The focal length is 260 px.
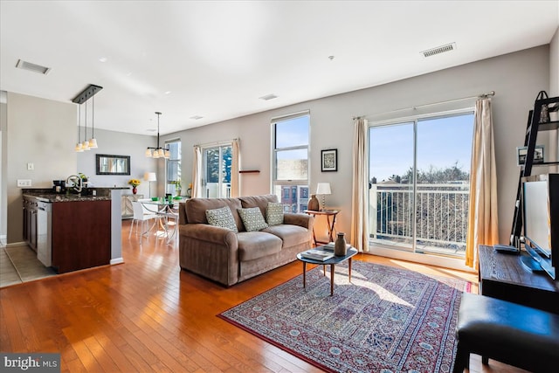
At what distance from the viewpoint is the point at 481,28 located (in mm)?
2719

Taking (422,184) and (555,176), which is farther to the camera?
(422,184)

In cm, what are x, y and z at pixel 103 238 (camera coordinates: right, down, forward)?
(-244, 73, 362)

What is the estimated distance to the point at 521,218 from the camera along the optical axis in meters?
2.62

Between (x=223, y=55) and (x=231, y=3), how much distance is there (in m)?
1.00

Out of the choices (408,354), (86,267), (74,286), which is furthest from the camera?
(86,267)

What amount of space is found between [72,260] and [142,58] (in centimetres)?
276

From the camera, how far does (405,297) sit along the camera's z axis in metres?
2.68

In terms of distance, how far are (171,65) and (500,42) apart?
4045 millimetres

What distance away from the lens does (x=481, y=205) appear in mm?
3316

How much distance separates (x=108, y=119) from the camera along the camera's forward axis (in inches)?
261

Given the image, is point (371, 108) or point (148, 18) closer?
point (148, 18)

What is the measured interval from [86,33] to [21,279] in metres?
2.91

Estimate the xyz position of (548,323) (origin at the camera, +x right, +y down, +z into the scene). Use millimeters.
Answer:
(1360, 695, 1324)

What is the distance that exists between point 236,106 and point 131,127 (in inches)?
161

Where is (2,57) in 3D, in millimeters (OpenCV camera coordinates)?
(-3532, -1647, 3330)

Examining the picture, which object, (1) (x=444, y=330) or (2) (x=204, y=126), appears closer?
(1) (x=444, y=330)

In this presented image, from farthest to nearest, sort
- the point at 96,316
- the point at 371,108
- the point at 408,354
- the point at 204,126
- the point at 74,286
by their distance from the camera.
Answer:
the point at 204,126, the point at 371,108, the point at 74,286, the point at 96,316, the point at 408,354

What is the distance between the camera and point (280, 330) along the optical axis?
2.08 m

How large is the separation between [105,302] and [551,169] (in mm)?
4903

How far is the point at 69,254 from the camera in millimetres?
3350

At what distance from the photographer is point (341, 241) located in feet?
9.25

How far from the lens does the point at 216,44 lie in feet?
9.84
